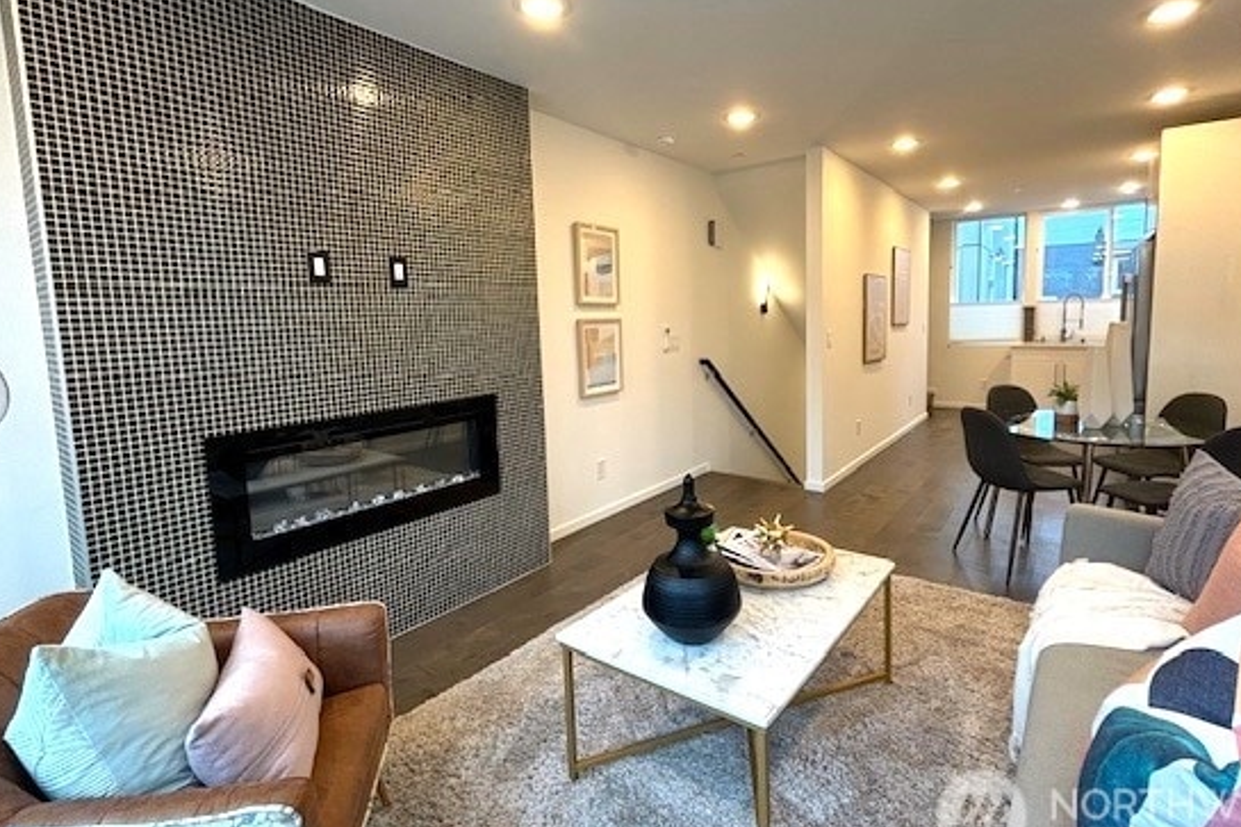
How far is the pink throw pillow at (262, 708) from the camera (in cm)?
117.4
